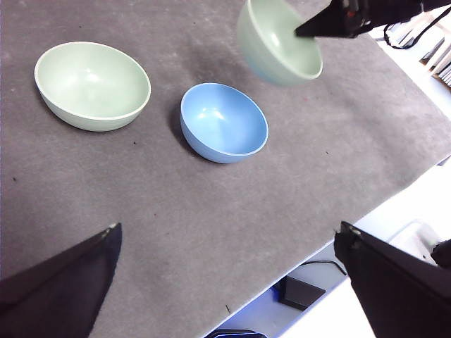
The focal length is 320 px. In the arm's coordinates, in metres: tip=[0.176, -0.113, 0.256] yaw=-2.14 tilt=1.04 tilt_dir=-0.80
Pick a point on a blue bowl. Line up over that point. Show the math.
Blue bowl: at (224, 122)
Going straight down, the gripper lands: below the picture
Error right in the picture ≈ 0.083 m
Error up in the picture ≈ 0.324 m
Picture right, in the arm's axes = (cos(yaw), sin(yaw)) = (cos(-2.14), sin(-2.14)) = (-0.539, -0.842)
Picture up, in the arm's axes = (-sin(yaw), cos(yaw)) = (0.842, -0.539)
Move = error right · picture right + error up · picture up = 0.083 · (-0.539, -0.842) + 0.324 · (0.842, -0.539) = (0.228, -0.245) m
Target = tip + move = (0.176, -0.113) + (0.228, -0.245) = (0.404, -0.358) m
Length of the move = √(0.228² + (-0.245)²) = 0.335 m
Lined up before moving (within 0.02 m)? 0.335 ≥ 0.02, so no
